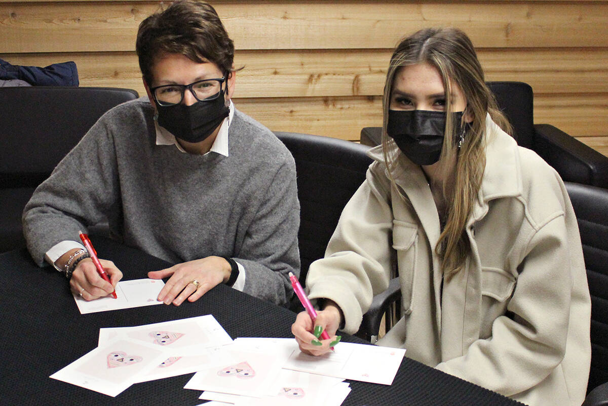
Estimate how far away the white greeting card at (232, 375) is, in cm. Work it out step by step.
Edge pixels: (184, 387), (280, 364)
Physical span ≈ 17.4 cm
Apparent span = √((280 − 184)² + (387 − 364)²) = 99 px
Focal length ≈ 590 px
Distance from the camera = focal length × physical span / apparent span = 590 × 17.4 / 99 = 103.7 cm
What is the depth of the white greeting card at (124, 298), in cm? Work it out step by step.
Edge pixels: (73, 297), (164, 285)
Physical span ≈ 20.9 cm
Apparent span = √((164 − 73)² + (297 − 285)²) = 92 px
Distance from the camera = focal length × physical span / apparent span = 590 × 20.9 / 92 = 134.0 cm
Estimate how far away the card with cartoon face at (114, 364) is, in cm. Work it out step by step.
Edge pixels: (49, 376), (165, 356)
Physical span ≈ 21.4 cm
Apparent span = √((165 − 49)² + (376 − 356)²) = 118 px
Distance from the camera = focal length × physical span / apparent span = 590 × 21.4 / 118 = 107.0 cm
